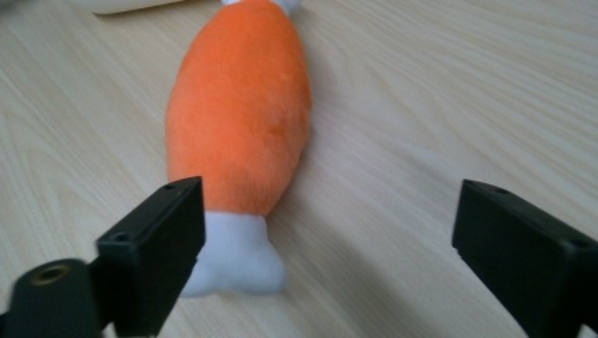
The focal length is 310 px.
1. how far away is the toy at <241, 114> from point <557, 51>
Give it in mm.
It comes to 197 mm.
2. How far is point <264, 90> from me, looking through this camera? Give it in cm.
14.1 cm or so.
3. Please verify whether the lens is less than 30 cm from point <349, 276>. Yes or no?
yes
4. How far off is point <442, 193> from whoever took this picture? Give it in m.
It's about 0.161 m away.
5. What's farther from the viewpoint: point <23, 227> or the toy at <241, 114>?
Probably point <23, 227>.
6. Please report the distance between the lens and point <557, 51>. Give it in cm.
Around 18.7 cm.
